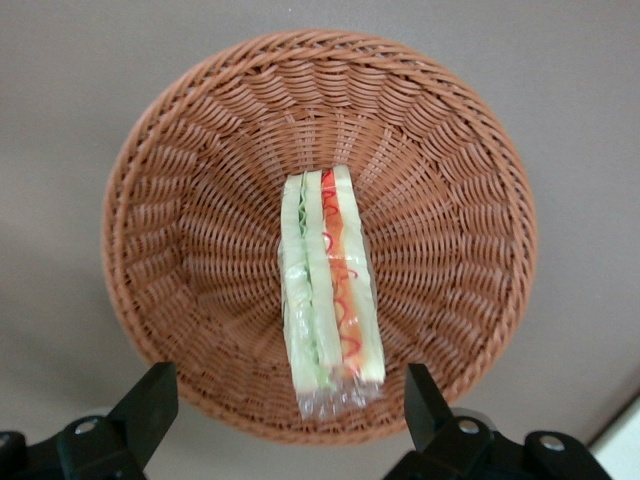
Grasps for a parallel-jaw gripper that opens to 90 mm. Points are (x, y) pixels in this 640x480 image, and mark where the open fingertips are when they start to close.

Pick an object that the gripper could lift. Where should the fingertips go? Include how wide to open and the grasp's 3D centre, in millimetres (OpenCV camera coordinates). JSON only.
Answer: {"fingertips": [[274, 346], [393, 322]], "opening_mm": 69, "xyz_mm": [6, 50, 218]}

